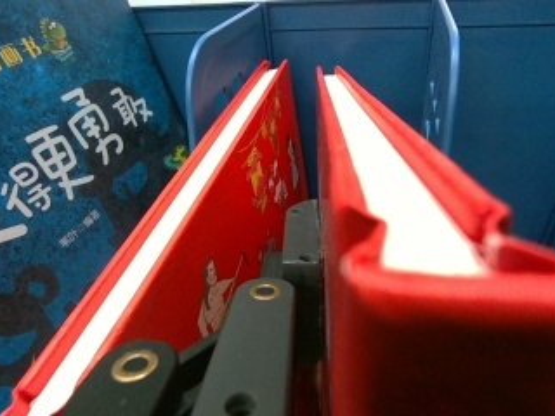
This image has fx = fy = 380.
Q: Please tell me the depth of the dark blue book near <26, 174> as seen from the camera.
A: About 14.9 cm.
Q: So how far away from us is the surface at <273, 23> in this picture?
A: Close to 18.4 cm.
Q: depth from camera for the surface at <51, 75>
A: I'd say 16.0 cm.
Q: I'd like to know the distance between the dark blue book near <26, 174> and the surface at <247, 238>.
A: Straight line: 9.0 cm.
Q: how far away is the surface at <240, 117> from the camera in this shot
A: The surface at <240, 117> sits about 14.0 cm away.
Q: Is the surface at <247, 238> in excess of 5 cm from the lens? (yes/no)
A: Yes
